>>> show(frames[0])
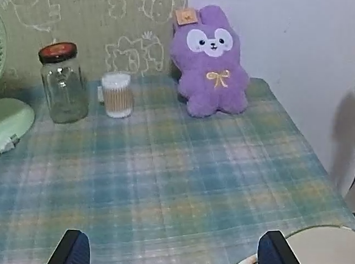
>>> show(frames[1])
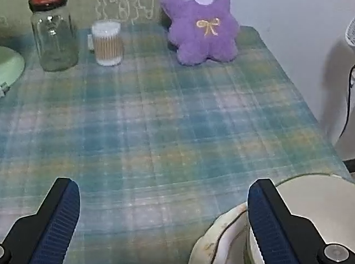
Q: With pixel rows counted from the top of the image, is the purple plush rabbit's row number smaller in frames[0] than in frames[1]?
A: no
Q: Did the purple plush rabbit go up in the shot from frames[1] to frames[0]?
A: no
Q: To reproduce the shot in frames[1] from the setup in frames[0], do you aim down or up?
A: down
